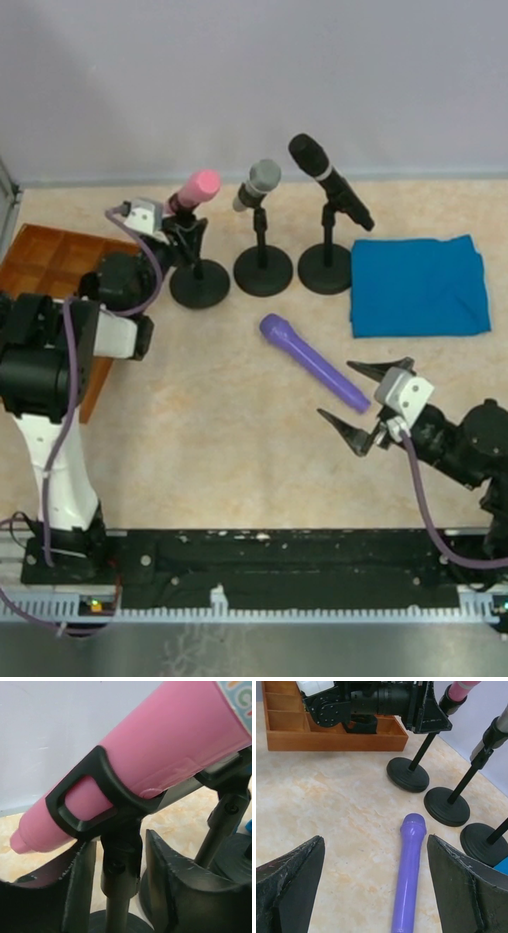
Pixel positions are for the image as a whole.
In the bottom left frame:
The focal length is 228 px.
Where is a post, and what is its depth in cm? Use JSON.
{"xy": [121, 880], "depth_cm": 12.5}
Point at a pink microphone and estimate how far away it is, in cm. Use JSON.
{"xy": [167, 749], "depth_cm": 7.9}
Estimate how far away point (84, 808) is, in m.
0.099
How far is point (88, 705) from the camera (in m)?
0.353
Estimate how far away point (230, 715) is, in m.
0.069
